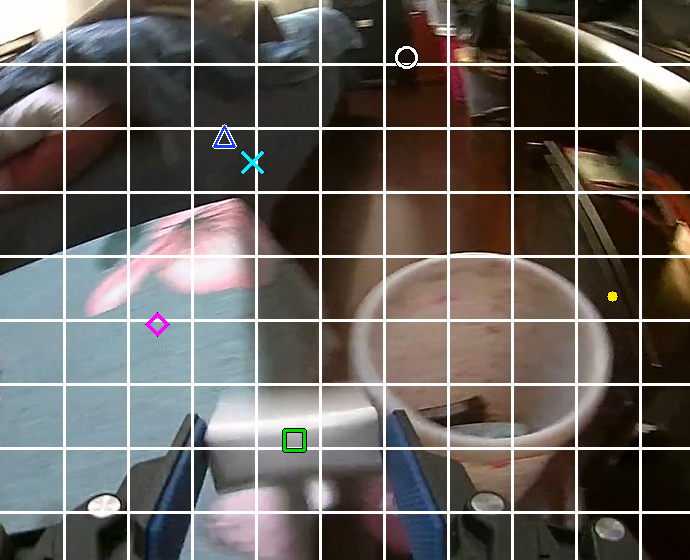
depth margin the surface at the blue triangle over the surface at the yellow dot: 35.3 cm
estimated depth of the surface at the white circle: 241.7 cm
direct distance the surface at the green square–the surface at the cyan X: 95.0 cm
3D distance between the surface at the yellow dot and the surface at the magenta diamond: 52.9 cm
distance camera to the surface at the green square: 11.1 cm
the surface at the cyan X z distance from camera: 98.1 cm
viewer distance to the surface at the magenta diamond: 27.8 cm
